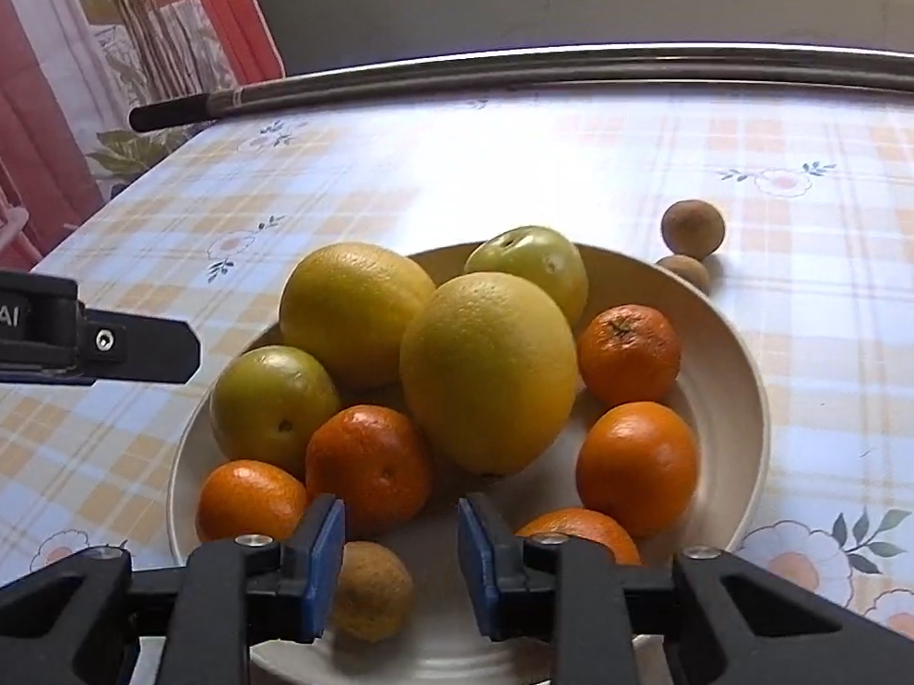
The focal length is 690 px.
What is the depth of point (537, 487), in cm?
21.2
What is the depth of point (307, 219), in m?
0.414
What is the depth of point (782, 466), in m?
0.193
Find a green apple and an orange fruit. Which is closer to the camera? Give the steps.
Green apple: at (536, 253), depth ≈ 24.1 cm
Orange fruit: at (638, 456), depth ≈ 17.1 cm
Comparison: 17.1 < 24.1
Closer: orange fruit
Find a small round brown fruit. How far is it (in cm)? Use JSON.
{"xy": [694, 223], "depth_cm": 27.2}
